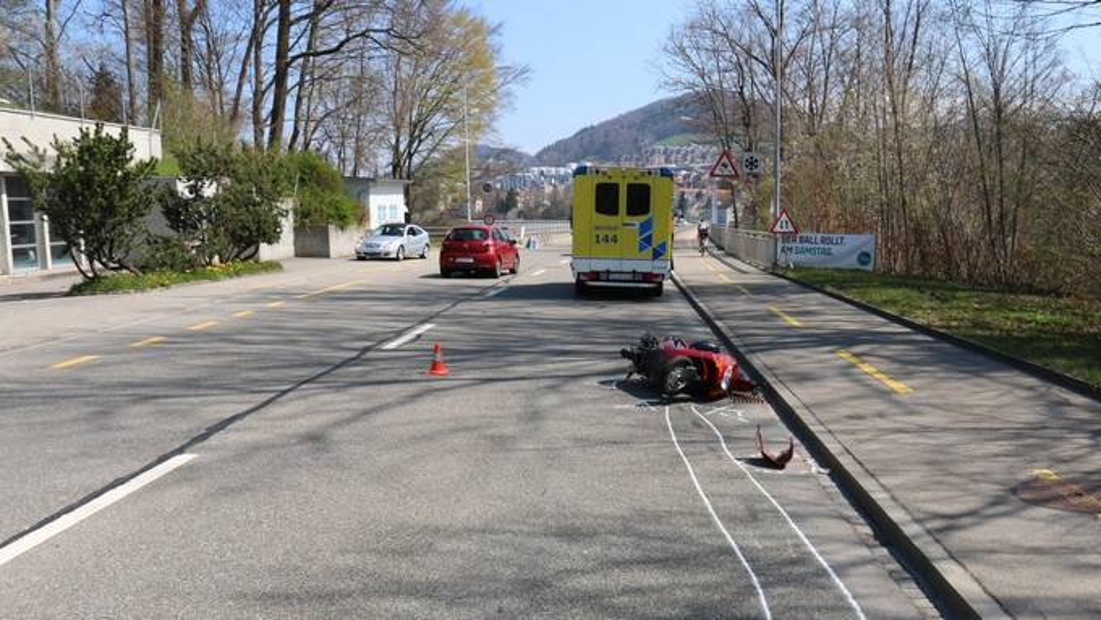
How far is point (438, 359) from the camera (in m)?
10.453
